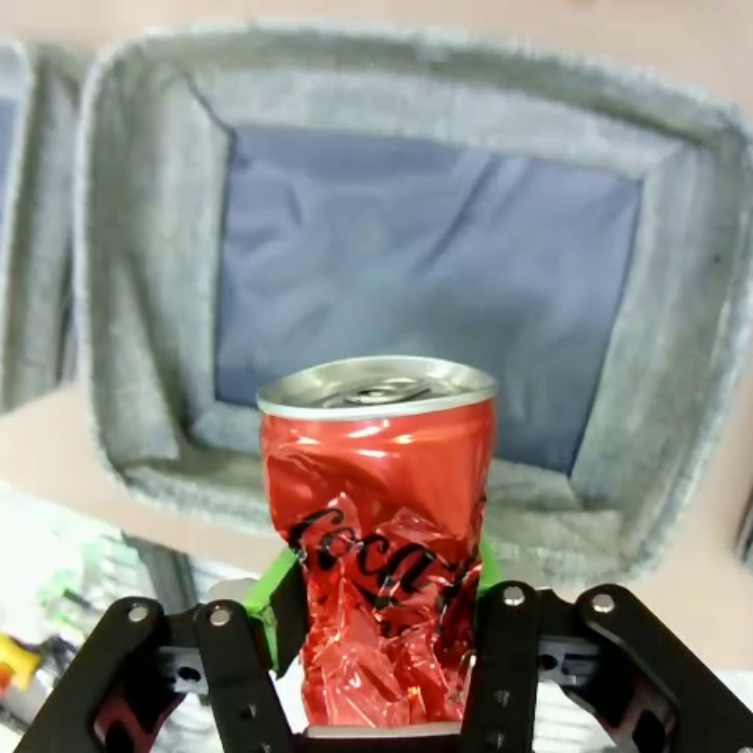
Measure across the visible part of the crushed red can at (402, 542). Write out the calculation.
Physical size ≈ 4.6 cm
Edges: (287, 542), (479, 542)
Size in pixels = 479 - 287 = 192 px
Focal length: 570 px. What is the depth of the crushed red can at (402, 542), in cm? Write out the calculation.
Distance = focal length × physical size / size in pixels = 570 × 4.6 / 192 = 13.7 cm
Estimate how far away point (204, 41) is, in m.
0.200
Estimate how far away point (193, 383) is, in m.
0.321
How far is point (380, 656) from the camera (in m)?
0.129
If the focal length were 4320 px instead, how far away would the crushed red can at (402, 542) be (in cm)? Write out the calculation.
Distance = focal length × physical size / size in pixels = 4320 × 4.6 / 192 = 103.5 cm
